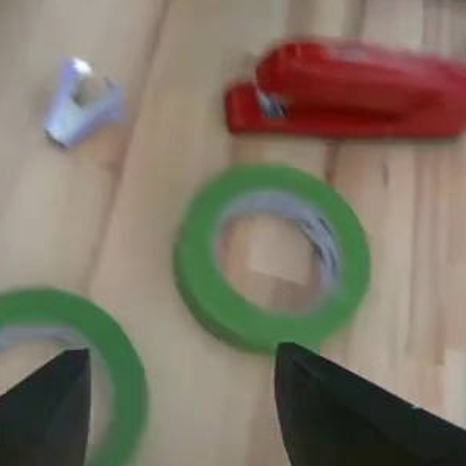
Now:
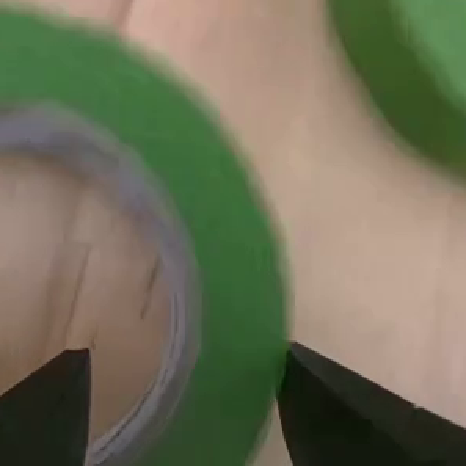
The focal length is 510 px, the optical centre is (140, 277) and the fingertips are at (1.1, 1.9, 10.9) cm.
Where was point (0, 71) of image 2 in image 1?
[39, 312]
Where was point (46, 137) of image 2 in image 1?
[54, 332]
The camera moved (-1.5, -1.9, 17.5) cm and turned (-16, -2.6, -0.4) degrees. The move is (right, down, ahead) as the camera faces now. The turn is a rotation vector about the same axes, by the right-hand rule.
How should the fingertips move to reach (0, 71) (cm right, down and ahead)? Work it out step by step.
In image 1: (39, 312)
Lens distortion: small
Corrected for the turn = (39, 312) rotated by (16, 2.6, 0.4) degrees = (61, 168)
Disparity in y = 168 - 71 = 97 px
Pixels from centre = 168 - 277 = -109 px
Depth = (focal length * move down - pixels from centre * move ahead) / disparity = (510 * (-1.9) - (-109) * 17.5) / 97 = (-969 - (-1907.5)) / 97 = 938.5 / 97 = 9.7 cm
Right of the camera = (x - centre x) * depth / focal length = (0 - 140) * 9.7 / 510 = -2.7 cm
Down from the camera = (y - centre y) * depth / focal length = (71 - 277) * 9.7 / 510 = -3.9 cm
Offset = (right, down, depth) - fingertips = (-2.7, -3.9, 9.7) - (1.1, 1.9, 10.9) = (-3.8, -5.8, -1.2) cm
Is that point where the fingertips would close? no
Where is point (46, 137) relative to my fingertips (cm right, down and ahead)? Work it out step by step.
In image 1: (54, 332)
Lens distortion: small
Corrected for the turn = (54, 332) rotated by (16, 2.6, 0.4) degrees = (77, 188)
Disparity in y = 188 - 137 = 51 px
Pixels from centre = 188 - 277 = -89 px
Depth = (focal length * move down - pixels from centre * move ahead) / disparity = (510 * (-1.9) - (-89) * 17.5) / 51 = (-969 - (-1557.5)) / 51 = 588.5 / 51 = 11.5 cm
Right of the camera = (x - centre x) * depth / focal length = (46 - 140) * 11.5 / 510 = -2.1 cm
Down from the camera = (y - centre y) * depth / focal length = (137 - 277) * 11.5 / 510 = -3.2 cm
Offset = (right, down, depth) - fingertips = (-2.1, -3.2, 11.5) - (1.1, 1.9, 10.9) = (-3.2, -5.1, 0.6) cm
Is that point where the fingertips would close? no
